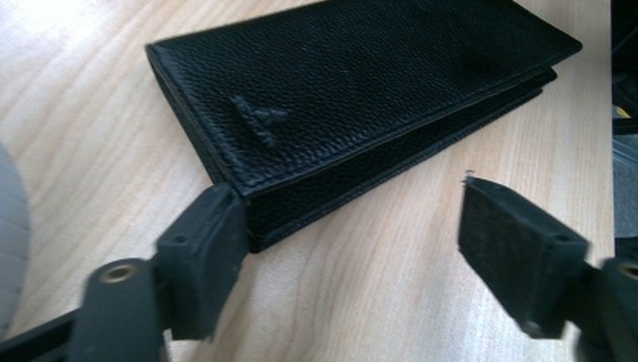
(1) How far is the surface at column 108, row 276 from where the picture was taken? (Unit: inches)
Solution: Maybe 2.5 inches.
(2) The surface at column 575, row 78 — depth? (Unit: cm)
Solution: Depth: 20.5 centimetres.
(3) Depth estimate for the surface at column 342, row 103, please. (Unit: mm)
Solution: Roughly 131 millimetres from the viewpoint.
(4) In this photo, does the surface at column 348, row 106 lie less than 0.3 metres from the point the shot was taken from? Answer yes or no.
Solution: Yes.
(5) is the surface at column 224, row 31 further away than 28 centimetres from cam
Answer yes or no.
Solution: No.
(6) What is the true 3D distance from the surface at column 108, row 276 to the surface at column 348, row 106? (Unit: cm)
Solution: Around 9.7 centimetres, point to point.
